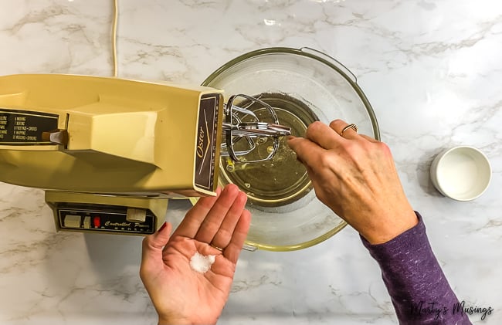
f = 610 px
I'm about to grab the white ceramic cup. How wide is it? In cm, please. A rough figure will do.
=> About 8 centimeters.
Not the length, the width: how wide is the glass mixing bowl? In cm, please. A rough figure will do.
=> About 25 centimeters.
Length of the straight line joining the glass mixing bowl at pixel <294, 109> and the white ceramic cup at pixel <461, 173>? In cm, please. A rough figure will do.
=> About 23 centimeters.
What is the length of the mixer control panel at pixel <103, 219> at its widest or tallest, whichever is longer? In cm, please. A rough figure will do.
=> About 12 centimeters.
